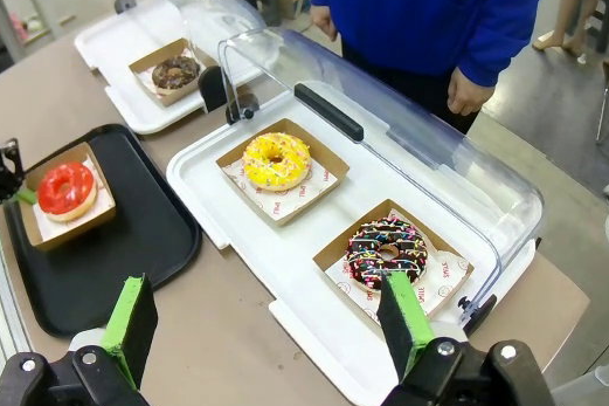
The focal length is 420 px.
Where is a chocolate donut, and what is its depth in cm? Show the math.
Location: (180, 70)
Endpoints: (154, 83), (197, 62)
Size in pixels = √((197 - 154)² + (83 - 62)²) = 48 px
Real size ≈ 9.0 cm
Depth = focal length · real size / size in pixels = 420 · 9.0 / 48 = 78.8 cm
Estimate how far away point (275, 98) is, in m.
0.694
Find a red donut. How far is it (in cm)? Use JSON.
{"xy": [66, 191], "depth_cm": 53.4}
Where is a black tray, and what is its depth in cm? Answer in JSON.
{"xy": [74, 282], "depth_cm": 51.2}
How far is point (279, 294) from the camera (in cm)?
47.5
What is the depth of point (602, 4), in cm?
208.8
